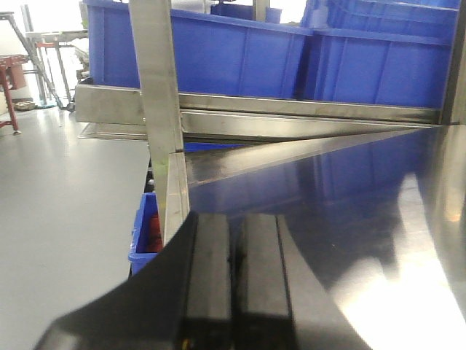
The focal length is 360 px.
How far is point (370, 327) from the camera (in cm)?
26.8
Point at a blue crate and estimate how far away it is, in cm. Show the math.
Location: (354, 65)
Edge pixels: (308, 62), (446, 75)
Size in the image = sqrt((446 - 308)^2 + (75 - 62)^2) = 139 px
Physical size: about 27.9 cm
Distance from the camera = focal length * physical size / size in the image = 360 * 27.9 / 139 = 72.3 cm
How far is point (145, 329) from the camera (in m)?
0.060
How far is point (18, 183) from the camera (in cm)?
231.4
